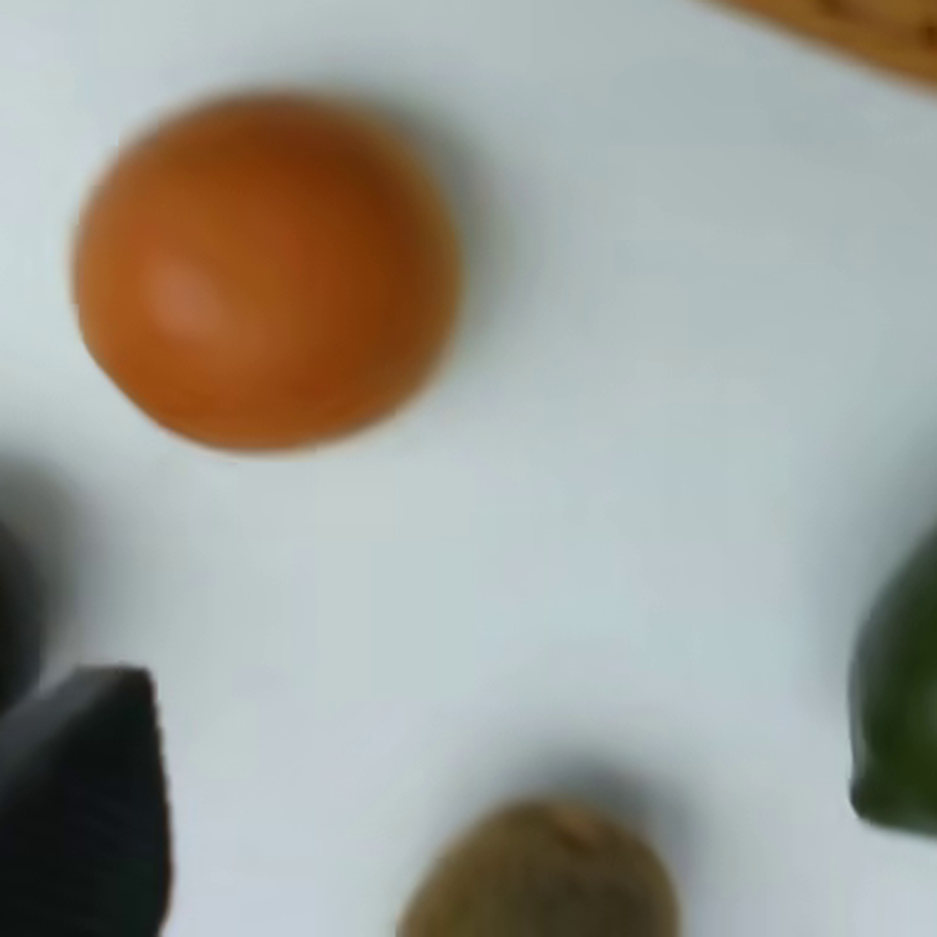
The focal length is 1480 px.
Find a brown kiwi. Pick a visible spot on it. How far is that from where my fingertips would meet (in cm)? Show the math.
Where the fingertips would meet: at (692, 735), depth: about 12.0 cm
Brown kiwi: at (547, 869), depth: about 26.9 cm
Ahead = object depth - fingertip depth = 26.9 - 12.0 = 14.9 cm
Right of the fingertips: about -2.0 cm
Down from the fingertips: about 6.2 cm
Straight-line distance = sqrt(ahead^2 + right^2 + down^2) = sqrt(14.9^2 + (-2.0)^2 + 6.2^2) = 16.3 cm
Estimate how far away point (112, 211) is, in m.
0.241
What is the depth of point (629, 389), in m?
0.299
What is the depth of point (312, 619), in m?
0.301
